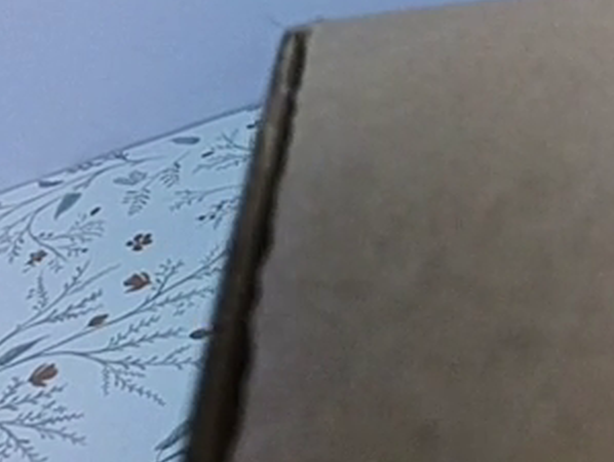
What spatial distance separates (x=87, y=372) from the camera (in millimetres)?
314

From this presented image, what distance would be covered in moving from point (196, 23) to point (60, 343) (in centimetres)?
26.1

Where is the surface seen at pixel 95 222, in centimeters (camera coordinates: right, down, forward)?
(-13.4, -0.3, 43.3)

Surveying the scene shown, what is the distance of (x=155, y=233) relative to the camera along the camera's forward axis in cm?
40.7

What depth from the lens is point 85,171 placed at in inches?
19.82

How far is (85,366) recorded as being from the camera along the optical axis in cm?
31.9

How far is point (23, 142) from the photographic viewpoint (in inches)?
19.45

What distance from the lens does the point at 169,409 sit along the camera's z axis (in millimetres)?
285

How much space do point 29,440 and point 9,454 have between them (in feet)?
0.038

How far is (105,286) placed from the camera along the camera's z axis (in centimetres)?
37.2

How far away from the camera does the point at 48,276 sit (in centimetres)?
39.2

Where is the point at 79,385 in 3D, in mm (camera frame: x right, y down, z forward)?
(-106, 72, 309)

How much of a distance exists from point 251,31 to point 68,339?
0.904 feet

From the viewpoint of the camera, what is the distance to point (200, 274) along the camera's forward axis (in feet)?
1.188

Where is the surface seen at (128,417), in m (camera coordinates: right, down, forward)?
(-0.077, 0.079, 0.286)
